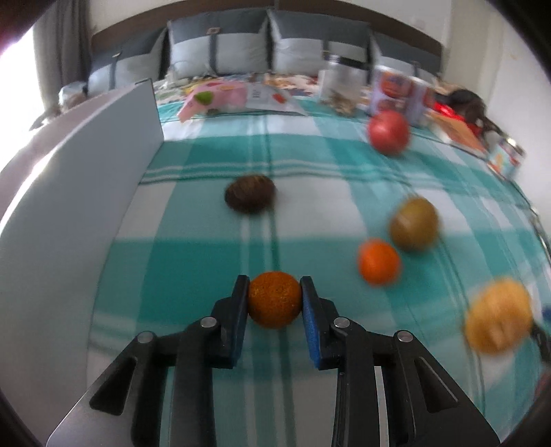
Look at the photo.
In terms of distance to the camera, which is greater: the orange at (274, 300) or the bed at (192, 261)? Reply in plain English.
Measured from the camera, the farther of the orange at (274, 300) and the bed at (192, 261) is the bed.
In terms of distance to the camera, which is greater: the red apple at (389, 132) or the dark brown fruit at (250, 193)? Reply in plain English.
Measured from the camera, the farther of the red apple at (389, 132) and the dark brown fruit at (250, 193) is the red apple.
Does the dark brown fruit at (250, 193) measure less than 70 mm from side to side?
Yep
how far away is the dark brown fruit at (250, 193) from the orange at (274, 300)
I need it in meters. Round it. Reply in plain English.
The estimated distance from the dark brown fruit at (250, 193) to the orange at (274, 300) is 0.10 m.
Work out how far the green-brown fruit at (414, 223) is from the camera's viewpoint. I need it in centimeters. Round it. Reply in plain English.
The z-distance from the camera to the green-brown fruit at (414, 223) is 13 cm.
